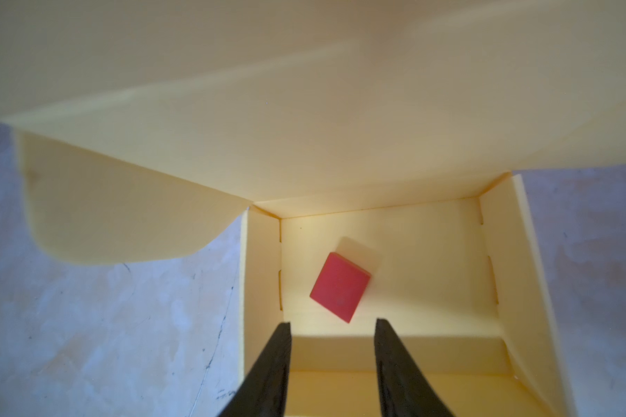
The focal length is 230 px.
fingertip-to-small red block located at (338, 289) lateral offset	right by 6 millimetres
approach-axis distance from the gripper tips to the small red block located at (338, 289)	50 millimetres
